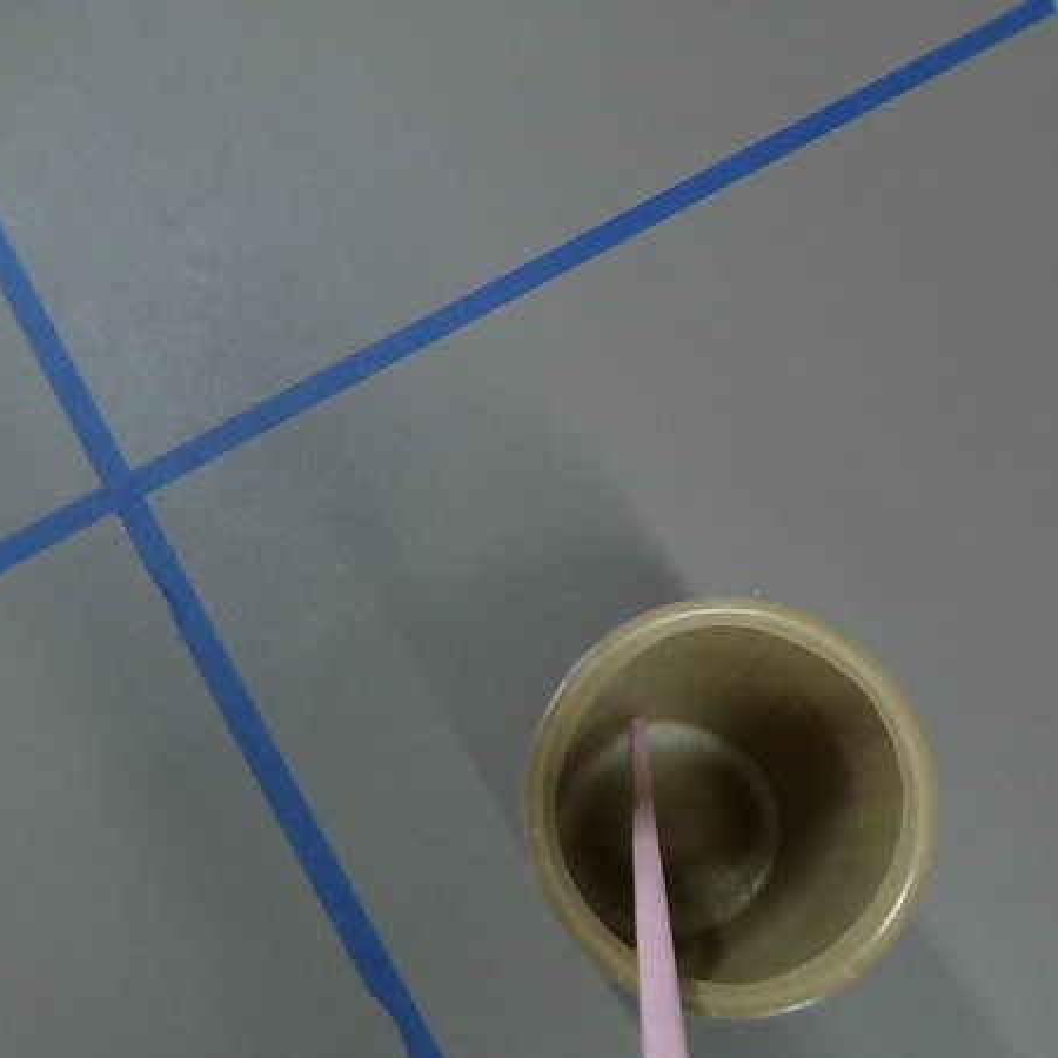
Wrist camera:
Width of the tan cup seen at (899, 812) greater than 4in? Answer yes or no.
No
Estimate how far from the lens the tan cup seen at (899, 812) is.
0.222m
